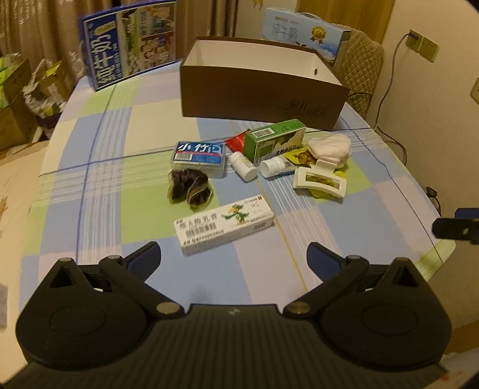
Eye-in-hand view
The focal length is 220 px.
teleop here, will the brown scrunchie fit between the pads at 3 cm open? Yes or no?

No

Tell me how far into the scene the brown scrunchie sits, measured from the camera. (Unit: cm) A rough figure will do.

31 cm from the camera.

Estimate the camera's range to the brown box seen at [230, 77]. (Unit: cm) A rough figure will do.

Its depth is about 37 cm.

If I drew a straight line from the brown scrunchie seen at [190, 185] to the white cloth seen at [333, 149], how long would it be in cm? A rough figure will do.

24 cm

